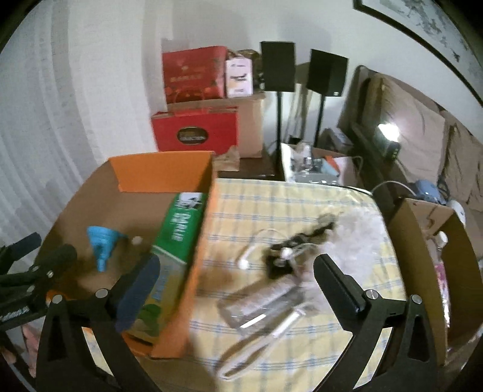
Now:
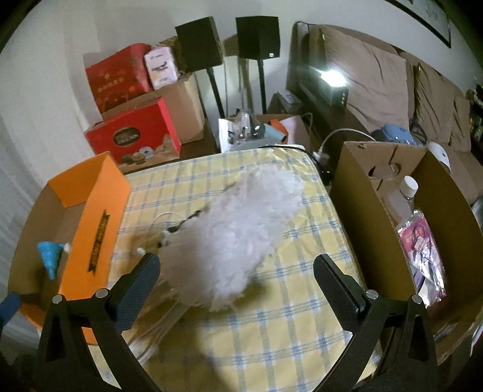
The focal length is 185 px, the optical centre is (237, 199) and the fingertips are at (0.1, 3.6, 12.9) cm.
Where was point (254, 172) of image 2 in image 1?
[357, 212]
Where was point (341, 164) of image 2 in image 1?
[399, 215]
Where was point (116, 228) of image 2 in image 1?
[209, 233]
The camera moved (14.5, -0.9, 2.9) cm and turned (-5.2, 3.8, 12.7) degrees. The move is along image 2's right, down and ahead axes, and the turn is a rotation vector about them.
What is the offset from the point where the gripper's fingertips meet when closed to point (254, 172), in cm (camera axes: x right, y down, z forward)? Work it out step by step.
Same point in image 1: (357, 212)
Lens distortion: too large to triangulate
Depth by eye ≈ 20.6 cm
Right of the camera = (x - centre x) * depth / focal length = (254 - 237) * 20.6 / 185 = 1.9 cm
Down from the camera = (y - centre y) * depth / focal length = (172 - 199) * 20.6 / 185 = -3.0 cm
From the fingertips = (right, down, depth) - fingertips = (1.9, -3.0, 20.6) - (0.1, 3.6, 12.9) = (1.8, -6.6, 7.7) cm
Between the fingers? no
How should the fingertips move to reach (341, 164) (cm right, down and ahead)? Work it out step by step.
Same point in image 1: (399, 215)
Lens distortion: too large to triangulate
Depth by eye ≈ 26.1 cm
Right of the camera ≈ 16.9 cm
Down from the camera ≈ -5.6 cm
From the fingertips = (right, down, depth) - fingertips = (16.9, -5.6, 26.1) - (0.1, 3.6, 12.9) = (16.8, -9.2, 13.2) cm
Between the fingers? no
